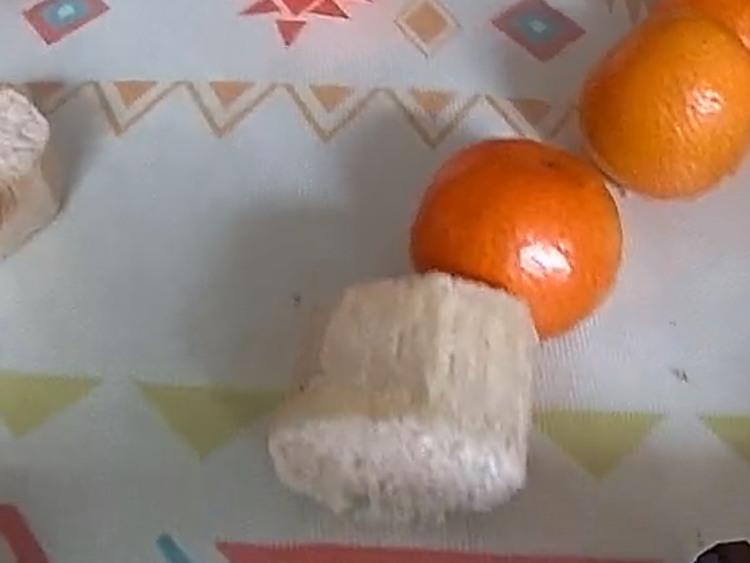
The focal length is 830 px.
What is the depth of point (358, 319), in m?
0.10
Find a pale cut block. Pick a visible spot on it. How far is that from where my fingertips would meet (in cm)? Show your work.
Where the fingertips would meet: pixel (337, 522), depth ≈ 13.1 cm
Pale cut block: pixel (411, 417), depth ≈ 9.6 cm
Forward = object depth − fingertip depth = 9.6 − 13.1 = -3.5 cm
Right of the fingertips ≈ 0.9 cm
Down from the fingertips ≈ -2.2 cm
Straight-line distance = √(forward² + right² + down²) = √((-3.5)² + 0.9² + (-2.2)²) = 4.2 cm
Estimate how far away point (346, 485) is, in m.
0.11
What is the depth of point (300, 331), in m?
0.14
